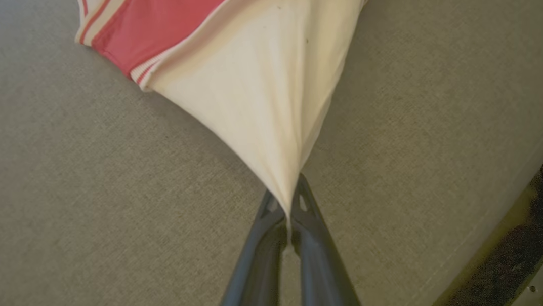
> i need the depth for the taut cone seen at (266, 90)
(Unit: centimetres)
11.7 cm
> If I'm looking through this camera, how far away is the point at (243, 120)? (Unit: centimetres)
11.8 cm
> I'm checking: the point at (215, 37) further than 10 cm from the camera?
Yes
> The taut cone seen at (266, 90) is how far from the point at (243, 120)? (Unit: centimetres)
1.8 cm
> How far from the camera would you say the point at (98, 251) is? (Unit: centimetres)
15.2 cm
